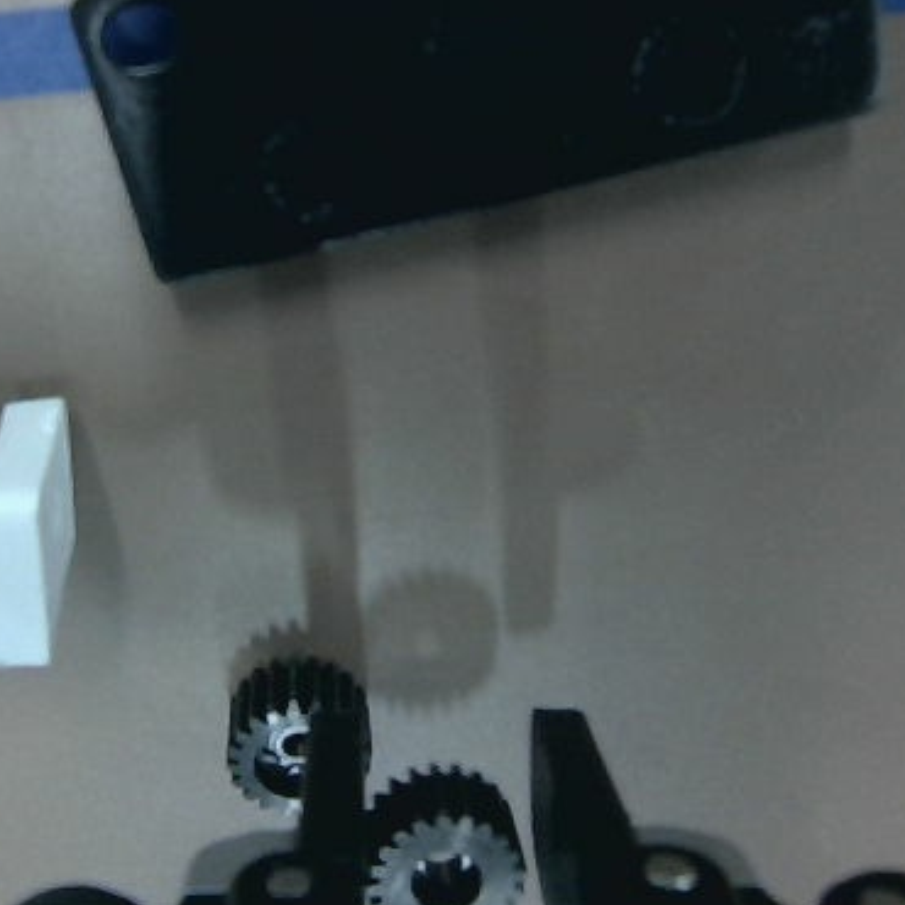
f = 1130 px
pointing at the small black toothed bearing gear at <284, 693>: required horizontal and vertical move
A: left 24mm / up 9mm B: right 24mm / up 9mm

A: left 24mm / up 9mm

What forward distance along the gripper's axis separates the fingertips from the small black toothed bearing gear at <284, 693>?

10mm

